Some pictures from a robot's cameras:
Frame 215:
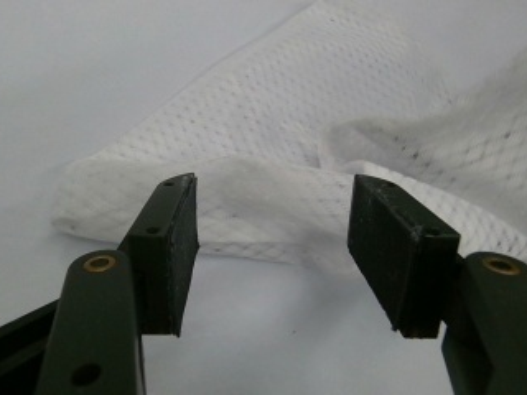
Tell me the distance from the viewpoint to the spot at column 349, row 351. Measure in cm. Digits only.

17.4

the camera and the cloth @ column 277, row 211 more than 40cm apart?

No

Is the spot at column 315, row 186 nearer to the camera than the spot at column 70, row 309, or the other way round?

spot at column 70, row 309

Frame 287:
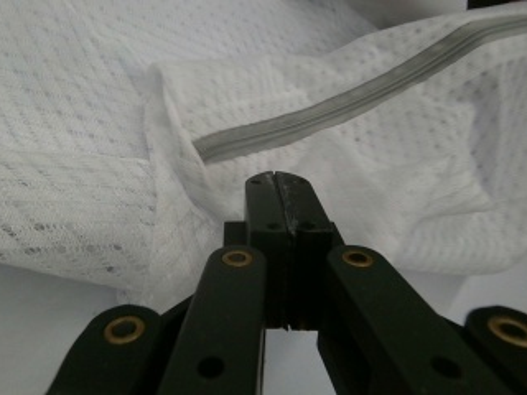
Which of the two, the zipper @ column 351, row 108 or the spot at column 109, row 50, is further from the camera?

zipper @ column 351, row 108

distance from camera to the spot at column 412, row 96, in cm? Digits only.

21.1

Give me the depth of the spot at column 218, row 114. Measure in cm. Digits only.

17.0

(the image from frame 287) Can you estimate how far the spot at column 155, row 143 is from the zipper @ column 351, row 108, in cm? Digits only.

11.3

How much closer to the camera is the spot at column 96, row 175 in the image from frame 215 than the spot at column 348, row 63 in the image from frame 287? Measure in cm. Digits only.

5.0

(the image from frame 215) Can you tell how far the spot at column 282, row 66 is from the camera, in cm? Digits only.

22.8

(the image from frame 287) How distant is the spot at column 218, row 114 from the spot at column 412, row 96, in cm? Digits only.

11.6

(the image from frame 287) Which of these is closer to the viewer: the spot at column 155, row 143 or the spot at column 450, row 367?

spot at column 450, row 367

